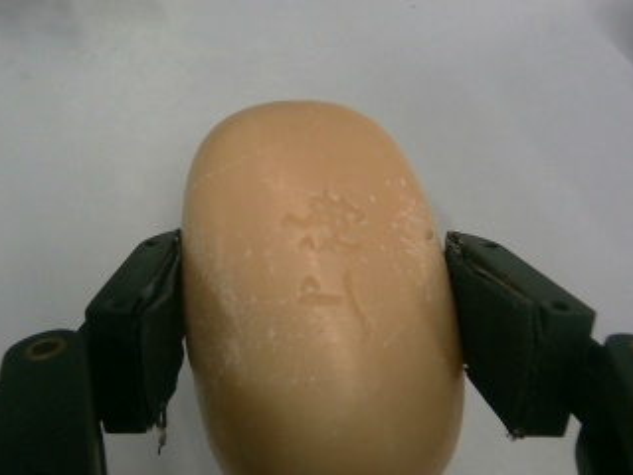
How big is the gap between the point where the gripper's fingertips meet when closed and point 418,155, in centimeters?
7.2

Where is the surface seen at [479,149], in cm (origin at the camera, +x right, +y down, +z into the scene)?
(6.1, -3.3, 16.6)

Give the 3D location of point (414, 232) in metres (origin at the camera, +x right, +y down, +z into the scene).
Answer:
(0.019, -0.001, 0.085)

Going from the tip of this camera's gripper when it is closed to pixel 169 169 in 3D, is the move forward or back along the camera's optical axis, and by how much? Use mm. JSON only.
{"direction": "forward", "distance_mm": 36}

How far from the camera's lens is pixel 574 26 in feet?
0.637

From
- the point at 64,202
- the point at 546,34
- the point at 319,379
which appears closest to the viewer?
the point at 319,379

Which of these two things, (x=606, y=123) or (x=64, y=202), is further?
(x=606, y=123)

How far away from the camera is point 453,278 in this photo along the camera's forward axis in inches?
3.51

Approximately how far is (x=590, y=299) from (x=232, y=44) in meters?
0.160

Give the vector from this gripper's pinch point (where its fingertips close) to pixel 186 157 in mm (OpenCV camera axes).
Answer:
(-46, -35, 38)

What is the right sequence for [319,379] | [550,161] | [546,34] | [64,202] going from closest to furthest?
[319,379], [64,202], [550,161], [546,34]

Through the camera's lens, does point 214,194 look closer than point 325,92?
Yes

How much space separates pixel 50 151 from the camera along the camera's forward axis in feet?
0.476

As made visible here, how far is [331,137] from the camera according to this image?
0.291 feet

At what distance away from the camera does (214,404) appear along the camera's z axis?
0.074 m

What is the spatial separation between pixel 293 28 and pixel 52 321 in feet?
0.469

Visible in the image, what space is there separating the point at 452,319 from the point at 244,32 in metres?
0.145

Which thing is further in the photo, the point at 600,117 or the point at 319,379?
the point at 600,117

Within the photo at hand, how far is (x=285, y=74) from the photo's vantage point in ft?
0.553

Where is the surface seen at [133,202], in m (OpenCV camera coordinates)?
(-0.063, -0.012, 0.142)

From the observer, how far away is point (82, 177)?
14.3cm

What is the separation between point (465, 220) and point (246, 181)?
98 mm

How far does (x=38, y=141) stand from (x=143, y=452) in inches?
4.39

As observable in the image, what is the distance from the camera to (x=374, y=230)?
80 mm

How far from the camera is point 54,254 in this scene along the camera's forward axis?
133 mm

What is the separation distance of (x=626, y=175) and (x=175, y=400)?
0.177 metres

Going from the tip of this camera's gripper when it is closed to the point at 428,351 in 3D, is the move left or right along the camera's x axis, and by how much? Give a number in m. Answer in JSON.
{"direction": "right", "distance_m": 0.020}
